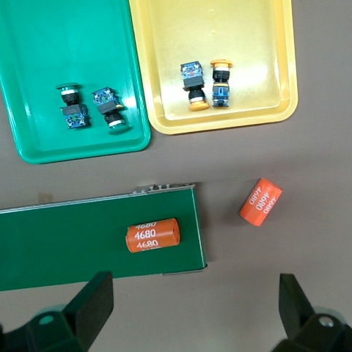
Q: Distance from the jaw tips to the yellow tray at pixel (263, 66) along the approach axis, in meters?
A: 0.371 m
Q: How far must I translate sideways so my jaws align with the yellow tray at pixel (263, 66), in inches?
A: right 3.8 in
